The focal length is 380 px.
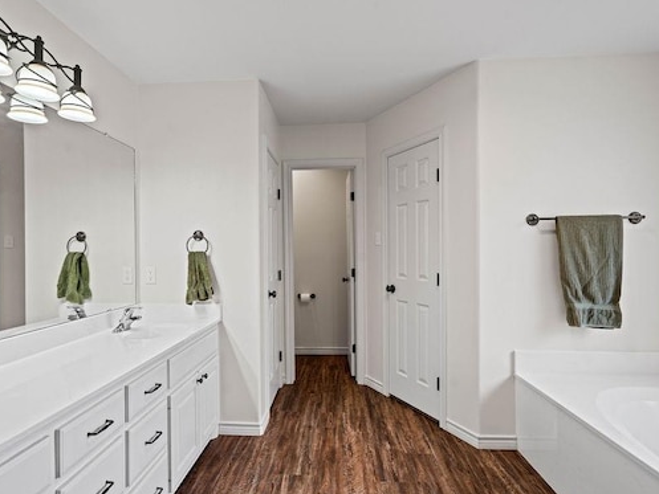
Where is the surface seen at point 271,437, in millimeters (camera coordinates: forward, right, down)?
(2480, -391, 1274)

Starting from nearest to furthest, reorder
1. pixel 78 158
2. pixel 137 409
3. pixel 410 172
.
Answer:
pixel 137 409, pixel 78 158, pixel 410 172

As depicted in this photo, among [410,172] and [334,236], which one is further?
[334,236]

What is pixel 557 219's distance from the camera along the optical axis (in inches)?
94.4

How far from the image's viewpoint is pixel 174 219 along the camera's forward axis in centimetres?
255

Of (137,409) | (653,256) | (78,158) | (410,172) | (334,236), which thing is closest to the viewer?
(137,409)

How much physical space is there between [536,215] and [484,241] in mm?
353

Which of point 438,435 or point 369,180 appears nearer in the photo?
point 438,435

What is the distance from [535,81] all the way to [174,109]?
2346 millimetres

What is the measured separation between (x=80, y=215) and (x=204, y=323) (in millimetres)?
940

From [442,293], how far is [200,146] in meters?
1.96

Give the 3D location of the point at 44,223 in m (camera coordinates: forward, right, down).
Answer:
(1.73, -1.34, -0.11)

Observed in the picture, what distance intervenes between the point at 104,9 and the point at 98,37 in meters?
0.28

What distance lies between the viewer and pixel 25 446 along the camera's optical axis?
916 mm

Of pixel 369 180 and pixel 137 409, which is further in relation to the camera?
pixel 369 180

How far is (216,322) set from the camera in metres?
2.47

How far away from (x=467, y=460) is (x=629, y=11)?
2556 mm

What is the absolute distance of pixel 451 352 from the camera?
8.65ft

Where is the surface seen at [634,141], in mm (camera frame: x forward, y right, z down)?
(2458, 1863, -645)

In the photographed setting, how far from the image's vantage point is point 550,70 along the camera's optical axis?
248 cm

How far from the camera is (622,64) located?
2.47 metres

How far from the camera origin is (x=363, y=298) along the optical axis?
3510mm

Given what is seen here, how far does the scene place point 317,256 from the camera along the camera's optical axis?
4598 mm
